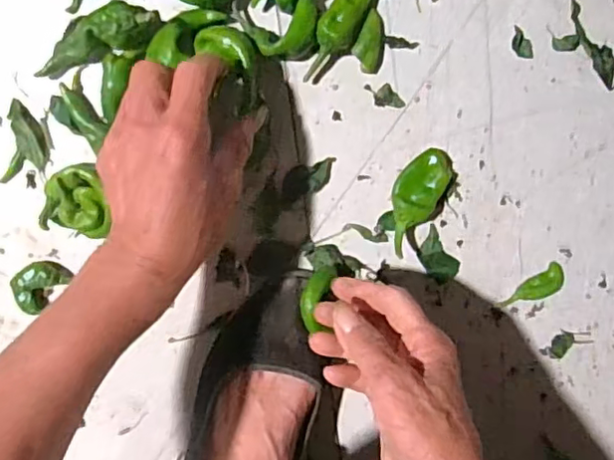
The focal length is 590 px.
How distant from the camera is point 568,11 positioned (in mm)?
420

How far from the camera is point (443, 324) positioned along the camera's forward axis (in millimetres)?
470

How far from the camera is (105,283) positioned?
33.1 cm

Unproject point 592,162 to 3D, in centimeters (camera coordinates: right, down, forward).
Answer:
(22.4, -5.3, 44.7)

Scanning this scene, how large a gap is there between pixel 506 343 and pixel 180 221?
0.944ft

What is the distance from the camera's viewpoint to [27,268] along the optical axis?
0.456 metres

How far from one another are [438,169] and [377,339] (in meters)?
0.145

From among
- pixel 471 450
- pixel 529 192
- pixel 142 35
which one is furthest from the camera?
pixel 529 192

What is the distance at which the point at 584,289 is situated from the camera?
0.465 meters

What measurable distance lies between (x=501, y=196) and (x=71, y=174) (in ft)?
1.047

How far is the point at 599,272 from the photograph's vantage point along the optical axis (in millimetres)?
463

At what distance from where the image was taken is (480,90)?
17.13 inches

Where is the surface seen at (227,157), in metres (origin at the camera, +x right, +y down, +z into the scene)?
(-0.049, -0.045, 0.369)

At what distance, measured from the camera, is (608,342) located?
0.475 m

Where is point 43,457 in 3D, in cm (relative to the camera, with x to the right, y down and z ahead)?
(-12.8, 11.0, 30.8)

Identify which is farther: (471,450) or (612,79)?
(612,79)

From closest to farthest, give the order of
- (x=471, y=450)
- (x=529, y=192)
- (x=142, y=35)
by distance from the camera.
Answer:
(x=471, y=450), (x=142, y=35), (x=529, y=192)

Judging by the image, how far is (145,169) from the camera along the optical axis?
33.9cm

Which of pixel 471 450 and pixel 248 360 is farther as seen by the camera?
pixel 248 360

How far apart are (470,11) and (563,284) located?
8.91 inches

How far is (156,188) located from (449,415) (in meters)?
0.203

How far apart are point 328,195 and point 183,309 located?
0.144m

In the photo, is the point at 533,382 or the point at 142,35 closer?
the point at 142,35
